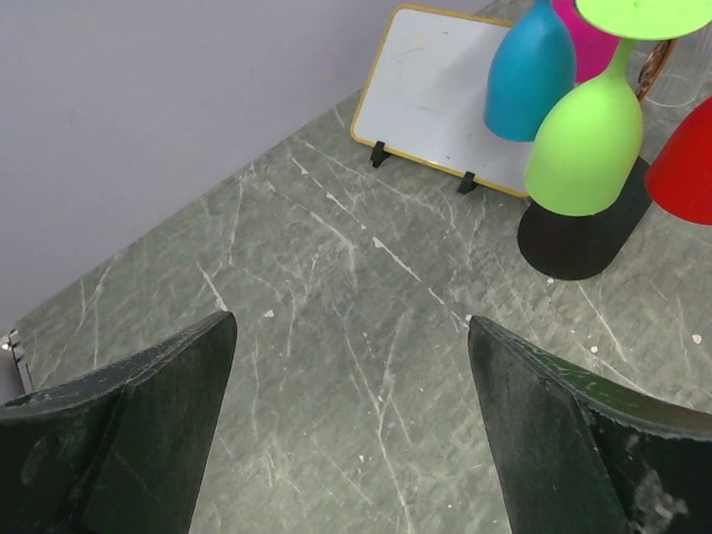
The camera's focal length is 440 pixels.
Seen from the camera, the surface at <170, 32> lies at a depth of 543 millimetres.
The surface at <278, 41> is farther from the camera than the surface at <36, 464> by 575 millimetres.
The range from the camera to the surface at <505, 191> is 588 millimetres.
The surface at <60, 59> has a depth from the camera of 494 millimetres.
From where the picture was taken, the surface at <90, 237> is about 657 millimetres away.
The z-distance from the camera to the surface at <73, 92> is 522 millimetres.
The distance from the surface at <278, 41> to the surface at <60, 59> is 283 millimetres.
